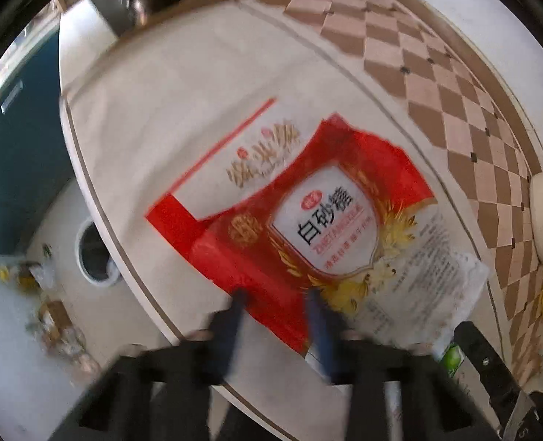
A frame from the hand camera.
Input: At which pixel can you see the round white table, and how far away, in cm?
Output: (170, 94), 14.6 cm
